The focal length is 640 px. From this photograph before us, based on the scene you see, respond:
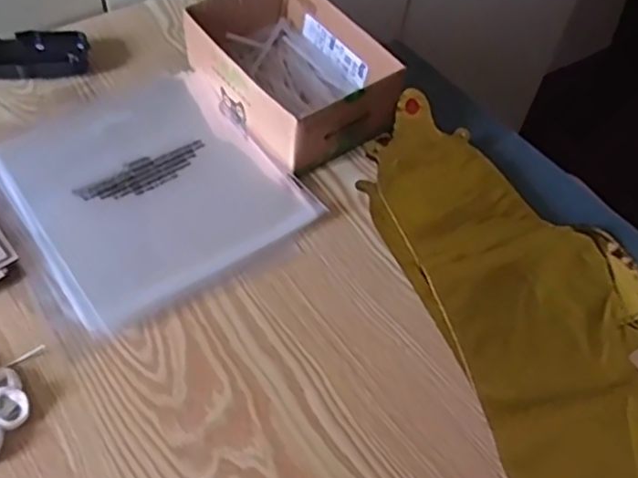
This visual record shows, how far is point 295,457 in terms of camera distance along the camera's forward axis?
42.4cm

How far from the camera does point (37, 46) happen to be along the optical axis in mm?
644

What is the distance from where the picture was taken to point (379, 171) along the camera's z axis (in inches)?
22.67

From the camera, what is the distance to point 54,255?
50.3 cm

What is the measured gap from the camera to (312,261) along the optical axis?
1.709 feet

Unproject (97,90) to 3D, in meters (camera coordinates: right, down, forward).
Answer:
(-0.217, -0.145, 0.624)

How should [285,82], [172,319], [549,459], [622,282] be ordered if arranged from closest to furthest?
[549,459] < [172,319] < [622,282] < [285,82]

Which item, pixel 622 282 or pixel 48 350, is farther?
pixel 622 282

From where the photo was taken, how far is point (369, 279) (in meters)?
0.514

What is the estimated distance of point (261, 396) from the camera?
44.8cm

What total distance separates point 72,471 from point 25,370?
0.082 metres

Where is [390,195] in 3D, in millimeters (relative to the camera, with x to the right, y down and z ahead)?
(62, -38, 560)

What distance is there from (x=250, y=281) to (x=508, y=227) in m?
0.227

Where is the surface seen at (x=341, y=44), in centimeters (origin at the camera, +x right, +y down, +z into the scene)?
(2.2, -18.8, 62.0)

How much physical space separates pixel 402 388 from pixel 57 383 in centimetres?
24.3

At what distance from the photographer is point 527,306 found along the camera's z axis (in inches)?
19.86

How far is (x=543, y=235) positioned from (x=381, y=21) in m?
0.639

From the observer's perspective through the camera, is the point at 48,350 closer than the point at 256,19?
Yes

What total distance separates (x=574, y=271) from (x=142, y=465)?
370 mm

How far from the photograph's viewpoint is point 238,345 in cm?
47.0

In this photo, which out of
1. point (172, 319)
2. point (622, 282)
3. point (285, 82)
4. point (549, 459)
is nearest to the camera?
point (549, 459)

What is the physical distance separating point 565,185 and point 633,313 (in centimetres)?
15.7

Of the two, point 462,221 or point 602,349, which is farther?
point 462,221
